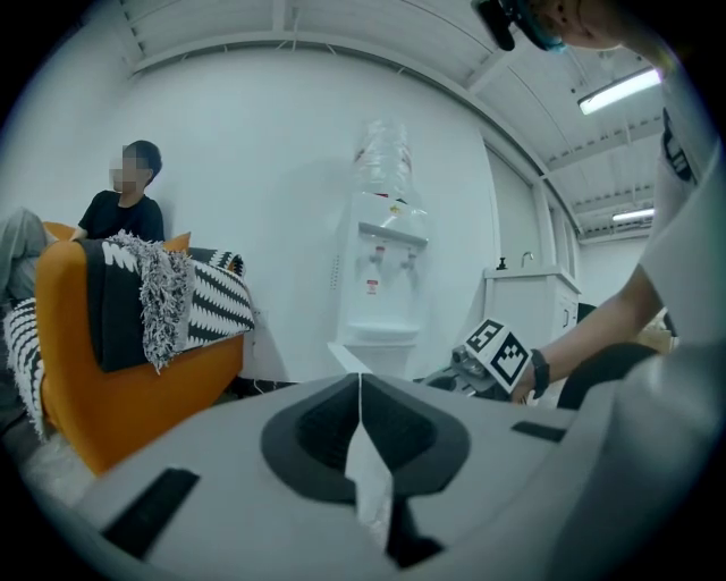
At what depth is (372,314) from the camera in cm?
50.6

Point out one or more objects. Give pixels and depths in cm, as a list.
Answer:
- dispenser (380, 285): 51.7 cm

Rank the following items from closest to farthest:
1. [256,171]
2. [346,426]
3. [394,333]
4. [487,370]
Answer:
[346,426]
[487,370]
[394,333]
[256,171]

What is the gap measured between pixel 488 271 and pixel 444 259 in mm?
395

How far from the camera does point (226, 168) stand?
0.61m

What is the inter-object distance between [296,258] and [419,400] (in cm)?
74.4

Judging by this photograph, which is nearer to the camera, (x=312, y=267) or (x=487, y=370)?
(x=487, y=370)

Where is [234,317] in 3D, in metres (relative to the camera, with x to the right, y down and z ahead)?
(-0.370, 0.077, 0.425)

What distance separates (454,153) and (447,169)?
23.9 centimetres

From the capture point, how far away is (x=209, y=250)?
0.57 metres

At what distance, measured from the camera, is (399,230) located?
1.641ft

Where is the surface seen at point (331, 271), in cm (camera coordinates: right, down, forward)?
(-13.7, -8.5, 75.9)

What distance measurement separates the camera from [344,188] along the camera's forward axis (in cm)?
78.0

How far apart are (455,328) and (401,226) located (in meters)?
0.77

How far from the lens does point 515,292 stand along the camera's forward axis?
833mm

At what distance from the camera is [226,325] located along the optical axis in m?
0.38

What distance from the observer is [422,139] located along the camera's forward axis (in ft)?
3.06

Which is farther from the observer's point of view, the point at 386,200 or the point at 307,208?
the point at 307,208
